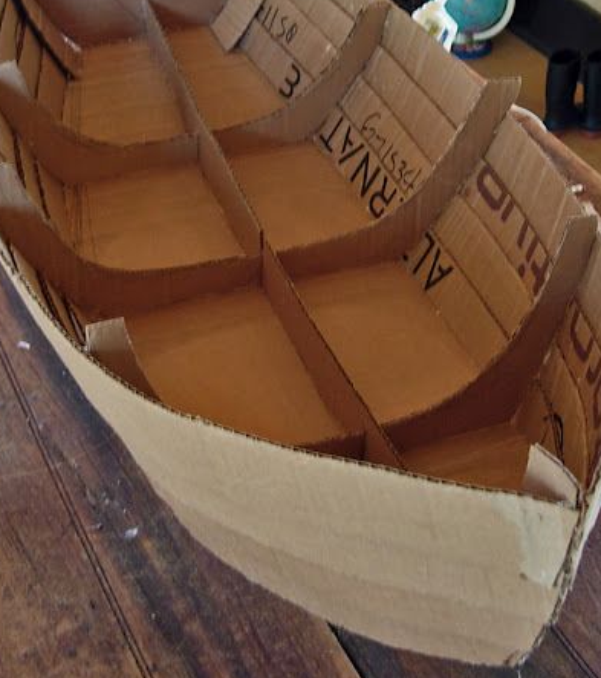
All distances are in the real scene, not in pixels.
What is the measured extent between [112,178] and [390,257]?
0.48 meters

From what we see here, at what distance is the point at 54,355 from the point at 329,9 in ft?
2.95

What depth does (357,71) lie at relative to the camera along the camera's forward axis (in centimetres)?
187

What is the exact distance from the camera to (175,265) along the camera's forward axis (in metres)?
1.59

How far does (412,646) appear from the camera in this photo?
1025mm

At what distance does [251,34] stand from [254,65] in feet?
0.24

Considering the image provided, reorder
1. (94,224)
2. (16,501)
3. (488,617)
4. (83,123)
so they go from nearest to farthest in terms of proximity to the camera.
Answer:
(488,617) → (16,501) → (94,224) → (83,123)

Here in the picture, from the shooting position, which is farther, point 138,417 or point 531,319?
point 531,319

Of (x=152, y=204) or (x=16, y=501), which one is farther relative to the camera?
(x=152, y=204)

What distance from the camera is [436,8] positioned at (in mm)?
2093

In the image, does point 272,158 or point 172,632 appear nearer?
point 172,632

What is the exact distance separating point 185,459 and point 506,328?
53 centimetres

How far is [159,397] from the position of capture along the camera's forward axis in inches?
53.9

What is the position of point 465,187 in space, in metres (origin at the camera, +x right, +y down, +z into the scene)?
(0.20, -0.19, 1.53)

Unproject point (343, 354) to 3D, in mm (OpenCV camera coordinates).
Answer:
(49, 17, 1439)

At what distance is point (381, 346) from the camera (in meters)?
1.46

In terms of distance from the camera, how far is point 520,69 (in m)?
3.93

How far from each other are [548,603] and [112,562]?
0.41m

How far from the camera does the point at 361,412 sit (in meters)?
1.23

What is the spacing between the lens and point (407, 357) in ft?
4.73

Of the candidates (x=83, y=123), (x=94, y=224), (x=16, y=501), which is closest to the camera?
(x=16, y=501)

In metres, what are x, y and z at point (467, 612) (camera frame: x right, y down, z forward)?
(0.13, 0.21, 0.95)

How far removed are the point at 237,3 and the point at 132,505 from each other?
4.47 feet
